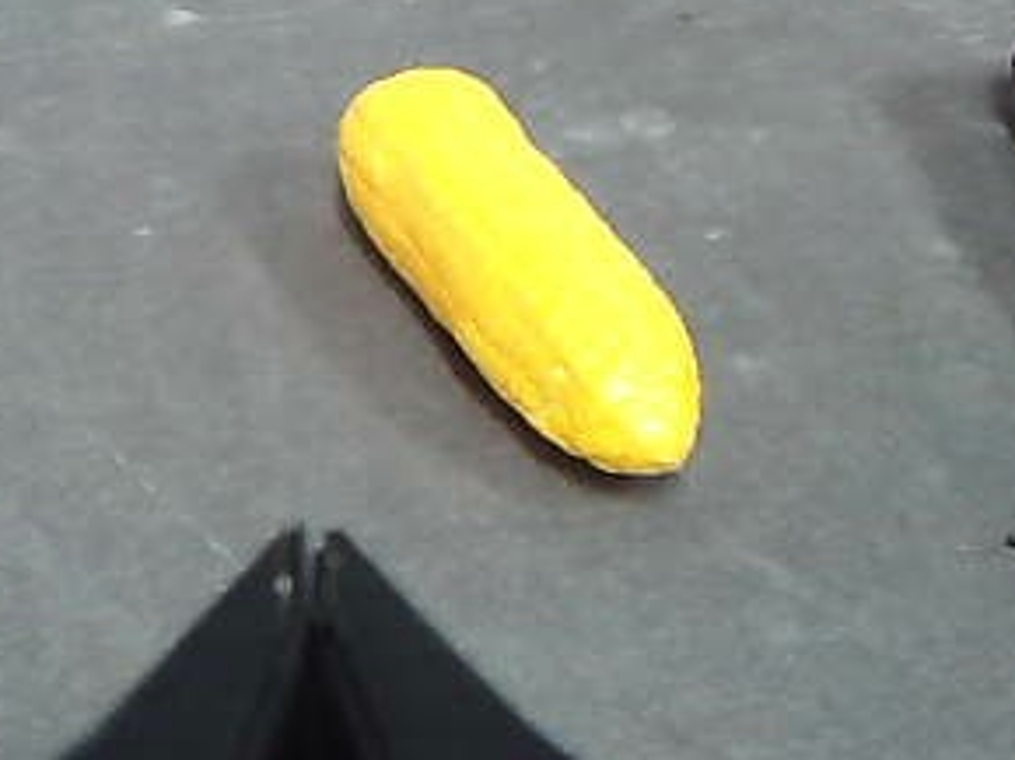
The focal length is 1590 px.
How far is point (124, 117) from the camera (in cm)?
44.1
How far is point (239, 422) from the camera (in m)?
0.329
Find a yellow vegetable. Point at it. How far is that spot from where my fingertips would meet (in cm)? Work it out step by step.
Where the fingertips would meet: pixel (309, 586), depth ≈ 13.3 cm
Yellow vegetable: pixel (467, 208), depth ≈ 33.7 cm
Ahead = object depth − fingertip depth = 33.7 − 13.3 = 20.4 cm
Right of the fingertips ≈ 3.4 cm
Down from the fingertips ≈ -3.9 cm
Total distance = √(ahead² + right² + down²) = √(20.4² + 3.4² + (-3.9)²) = 21.0 cm
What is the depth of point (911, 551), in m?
0.299
